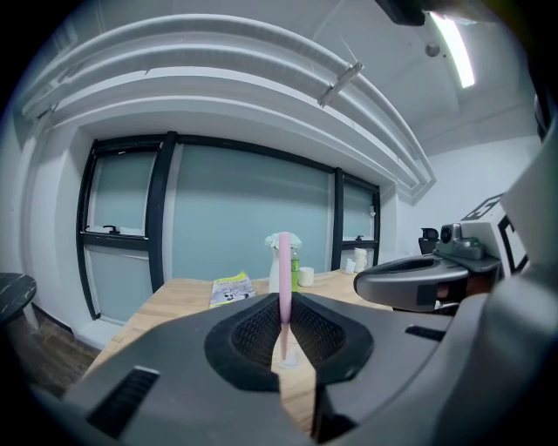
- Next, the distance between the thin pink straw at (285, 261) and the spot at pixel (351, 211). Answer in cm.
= 169.6
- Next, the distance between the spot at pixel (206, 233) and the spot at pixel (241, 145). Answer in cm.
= 77.4
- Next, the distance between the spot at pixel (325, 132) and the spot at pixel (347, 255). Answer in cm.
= 136.2
